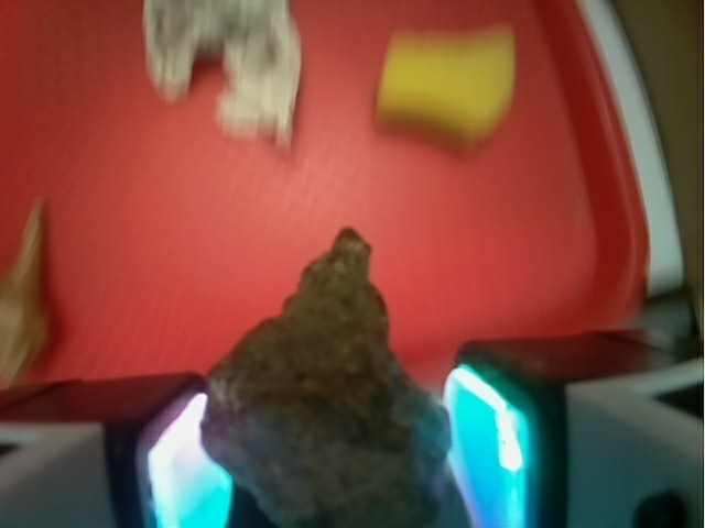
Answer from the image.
**Where along the depth axis is the surface at (483, 327), counting from the camera? (in metres) Just the number.**
0.190

**Compute the depth of the surface at (560, 254) in camera coordinates. (in metres) Just the number.**
0.193

**Range to the surface at (275, 223)? (in metres) Just the number.**
0.189

**How far do you reckon the surface at (483, 327) is from the surface at (275, 223)? (in metres) Just the number.**
0.121

**Camera distance of the surface at (192, 124)? (in metres) Just the number.**
0.188

**Kindly provide the distance between the surface at (223, 75) and the surface at (192, 124). (in metres) Just the number.**
0.031

**Give the 3D distance separating the surface at (560, 254) and the surface at (528, 152). (in metres) Just the number.**
0.058

**How far off is the surface at (418, 198) from whoever took this picture? (in metres) Just the number.**
0.191

